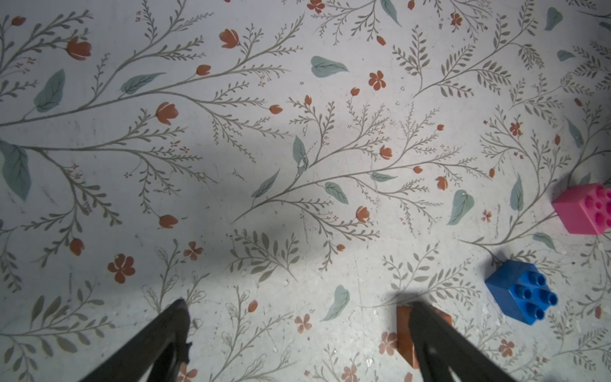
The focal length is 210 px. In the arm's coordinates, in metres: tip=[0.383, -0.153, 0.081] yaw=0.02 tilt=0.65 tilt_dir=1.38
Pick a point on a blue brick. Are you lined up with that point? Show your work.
Blue brick: at (520, 291)
Where the gripper would land if lowered vertically: (292, 278)
Gap right in the picture ≈ 0.170 m
Gap up in the picture ≈ -0.011 m
Picture right, in the arm's axes = (cos(yaw), sin(yaw)) = (cos(0.02), sin(0.02)) = (1.000, 0.020)
Picture up, in the arm's axes = (-sin(yaw), cos(yaw)) = (-0.020, 1.000)
Move = gap right · picture right + gap up · picture up = 0.170 · (1.000, 0.020) + (-0.011) · (-0.020, 1.000) = (0.170, -0.008) m
Target = tip + move = (0.383, -0.153) + (0.170, -0.008) = (0.553, -0.161) m
Distance to move = √(0.170² + (-0.008)²) = 0.170 m
Lined up (within 0.02 m)? 0.170 ≥ 0.02, so no
